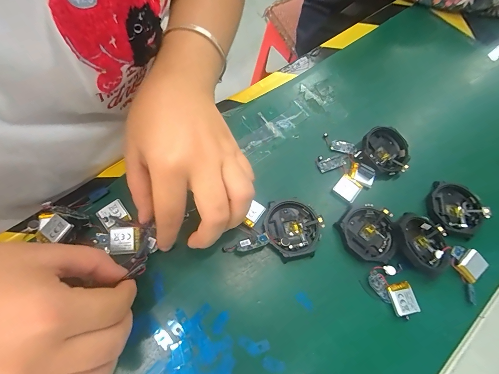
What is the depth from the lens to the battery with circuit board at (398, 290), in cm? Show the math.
Edge pixels: (373, 268), (415, 313)
Physical span across the view ~ 5.1 cm
Span in pixels = sqrt((415 - 373)**2 + (313 - 268)**2) = 62 px
Focal length ~ 270 px
Distance = focal length * physical span / span in pixels = 270 * 5.1 / 62 = 22.2 cm
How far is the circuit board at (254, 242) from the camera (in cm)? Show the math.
Edge pixels: (235, 249), (268, 238)
Physical span across the view ~ 2.8 cm
Span in pixels = sqrt((268 - 235)**2 + (249 - 238)**2) = 35 px
Distance = focal length * physical span / span in pixels = 270 * 2.8 / 35 = 21.6 cm
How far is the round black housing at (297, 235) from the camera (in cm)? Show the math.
Edge pixels: (285, 200), (285, 262)
Physical span across the view ~ 5.4 cm
Span in pixels = 262 - 200 = 62 px
Distance = focal length * physical span / span in pixels = 270 * 5.4 / 62 = 23.5 cm
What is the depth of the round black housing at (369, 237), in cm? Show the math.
Edge pixels: (335, 225), (391, 225)
Physical span across the view ~ 5.0 cm
Span in pixels = 391 - 335 = 56 px
Distance = focal length * physical span / span in pixels = 270 * 5.0 / 56 = 24.1 cm
